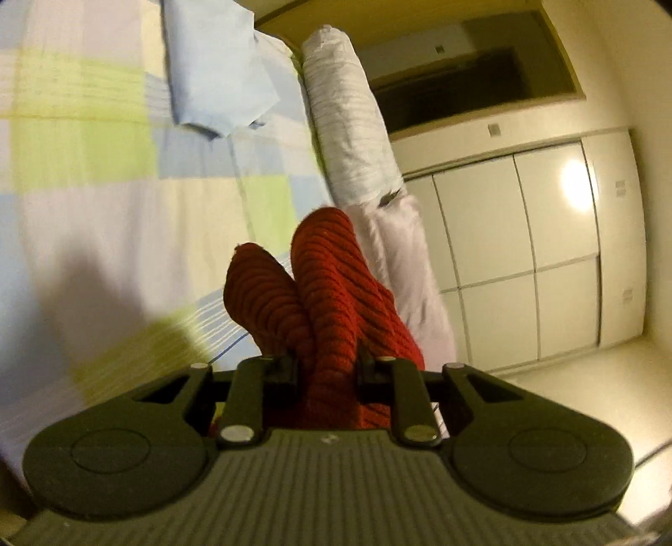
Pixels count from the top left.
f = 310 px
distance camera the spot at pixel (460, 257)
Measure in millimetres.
2059mm
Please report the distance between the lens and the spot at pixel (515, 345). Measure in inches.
80.4in
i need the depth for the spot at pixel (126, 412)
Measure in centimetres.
6.0cm
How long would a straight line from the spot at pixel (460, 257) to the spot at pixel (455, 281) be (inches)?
6.8in
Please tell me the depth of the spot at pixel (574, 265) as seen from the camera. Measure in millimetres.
1796mm
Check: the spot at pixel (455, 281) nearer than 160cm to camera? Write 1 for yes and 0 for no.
0
